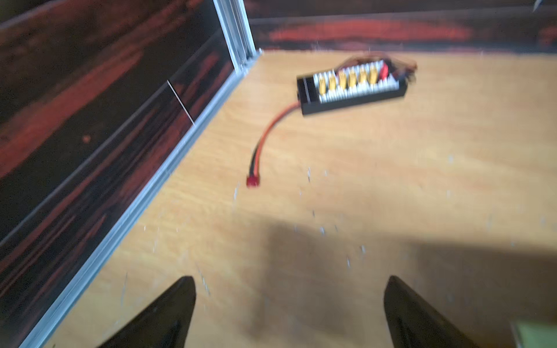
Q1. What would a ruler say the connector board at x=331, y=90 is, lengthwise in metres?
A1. 0.131 m

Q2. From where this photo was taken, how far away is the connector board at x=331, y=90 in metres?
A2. 0.270 m

